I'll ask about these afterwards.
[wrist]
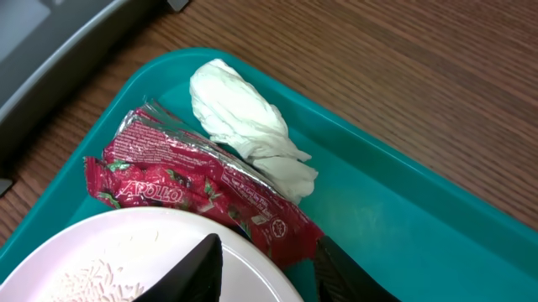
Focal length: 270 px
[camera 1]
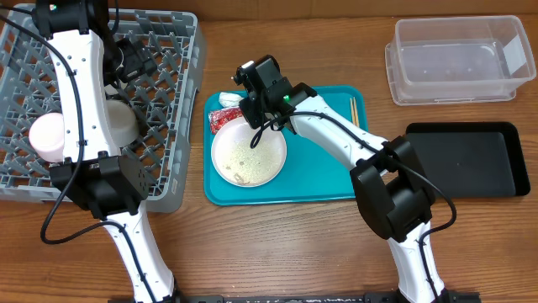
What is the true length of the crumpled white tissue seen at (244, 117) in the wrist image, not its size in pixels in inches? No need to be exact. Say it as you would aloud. three inches
